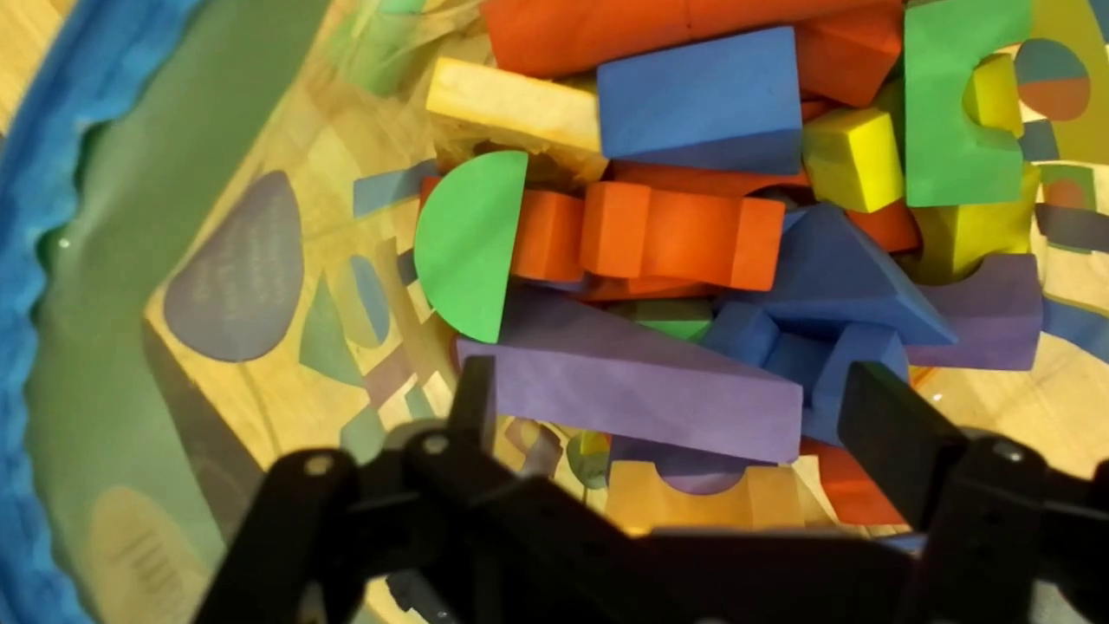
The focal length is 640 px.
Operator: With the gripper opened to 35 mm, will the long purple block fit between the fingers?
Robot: No
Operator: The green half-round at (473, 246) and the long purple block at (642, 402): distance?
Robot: 97 mm
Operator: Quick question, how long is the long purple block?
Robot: 151 mm
